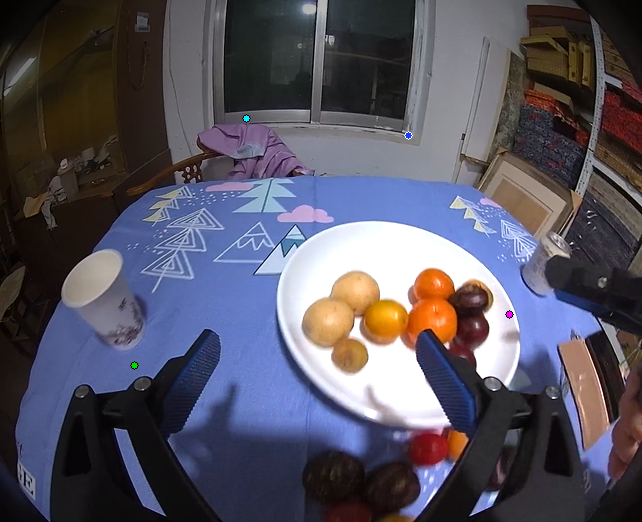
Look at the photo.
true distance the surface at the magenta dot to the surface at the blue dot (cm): 133.3
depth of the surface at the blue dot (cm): 122.1
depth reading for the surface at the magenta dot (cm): 20.7
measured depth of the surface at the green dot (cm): 17.5
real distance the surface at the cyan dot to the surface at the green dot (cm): 135.8
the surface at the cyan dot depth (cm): 116.1
